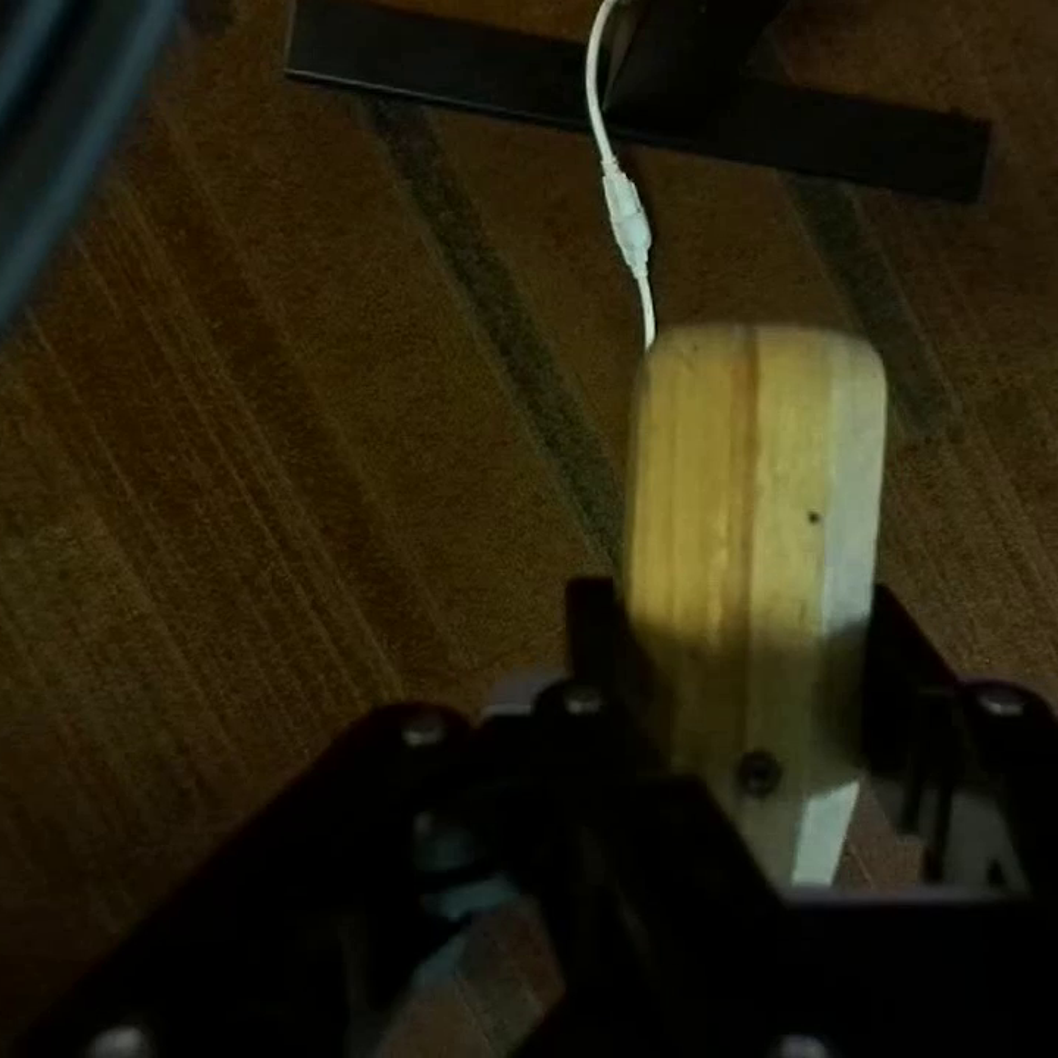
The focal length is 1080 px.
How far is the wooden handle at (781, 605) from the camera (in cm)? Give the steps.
Physical size ~ 3.3 cm
Opposite edges: (625, 594), (867, 611)
Apparent size = sqrt((867 - 625)**2 + (611 - 594)**2) = 243 px
Distance = focal length * physical size / apparent size = 1080 * 3.3 / 243 = 14.7 cm
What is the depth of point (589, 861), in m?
0.100
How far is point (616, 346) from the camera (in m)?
1.014
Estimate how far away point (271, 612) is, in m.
0.994
